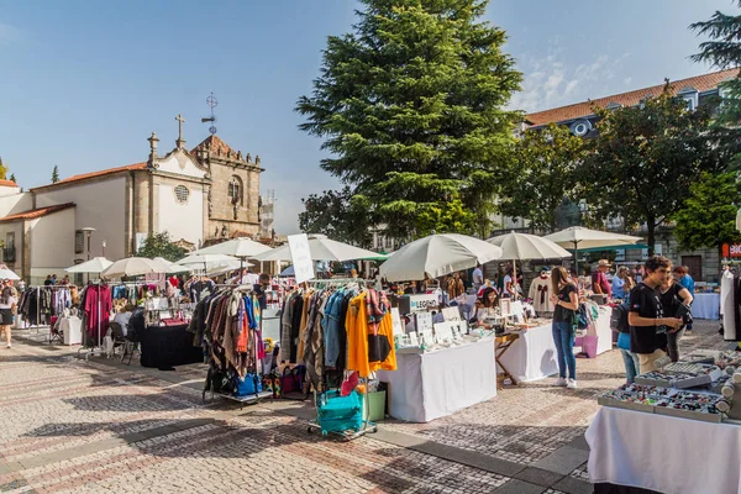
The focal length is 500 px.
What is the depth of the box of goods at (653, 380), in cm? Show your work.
Edge pixels: (635, 377), (672, 380)
True size ≈ 28.7 cm
Size in the image = √((672 − 635)² + (380 − 377)²) = 37 px
Depth = focal length × true size ÷ size in the image = 500 × 28.7 ÷ 37 = 387.8 cm
